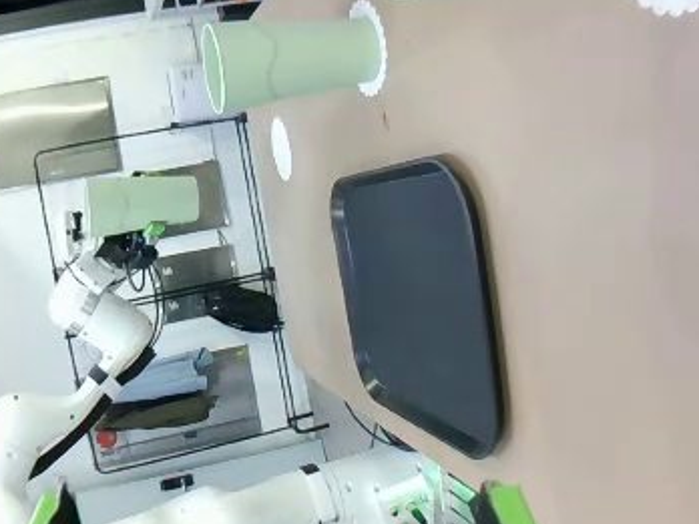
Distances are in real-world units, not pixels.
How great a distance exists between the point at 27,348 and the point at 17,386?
0.249 meters

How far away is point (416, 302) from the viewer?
0.706 m

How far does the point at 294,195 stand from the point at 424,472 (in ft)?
1.552

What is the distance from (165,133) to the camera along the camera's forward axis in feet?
14.266

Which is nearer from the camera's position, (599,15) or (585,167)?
(599,15)

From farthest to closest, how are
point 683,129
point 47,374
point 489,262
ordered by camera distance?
point 47,374 → point 489,262 → point 683,129

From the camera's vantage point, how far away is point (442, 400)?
688 mm

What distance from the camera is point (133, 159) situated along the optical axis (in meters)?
4.302

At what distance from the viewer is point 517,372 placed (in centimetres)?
56.1

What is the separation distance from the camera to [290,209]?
1110 millimetres

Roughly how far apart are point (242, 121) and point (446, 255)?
4029 millimetres

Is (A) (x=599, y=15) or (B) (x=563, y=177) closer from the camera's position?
(A) (x=599, y=15)

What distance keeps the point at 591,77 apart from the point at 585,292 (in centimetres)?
13.7

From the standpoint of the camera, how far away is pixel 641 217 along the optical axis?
0.393 m

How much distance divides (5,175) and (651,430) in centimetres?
432.4

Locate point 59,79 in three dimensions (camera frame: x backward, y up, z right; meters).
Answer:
(-4.166, 1.154, -1.767)

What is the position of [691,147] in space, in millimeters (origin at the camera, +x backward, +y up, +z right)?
(-344, 60, 176)

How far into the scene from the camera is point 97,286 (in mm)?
1057

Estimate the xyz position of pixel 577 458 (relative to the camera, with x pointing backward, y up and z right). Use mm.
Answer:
(-494, -138, 166)

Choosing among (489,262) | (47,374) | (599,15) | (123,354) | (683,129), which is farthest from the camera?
(47,374)

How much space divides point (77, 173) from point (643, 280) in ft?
13.826

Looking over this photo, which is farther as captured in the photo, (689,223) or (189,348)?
(189,348)

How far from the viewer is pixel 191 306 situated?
14.111ft
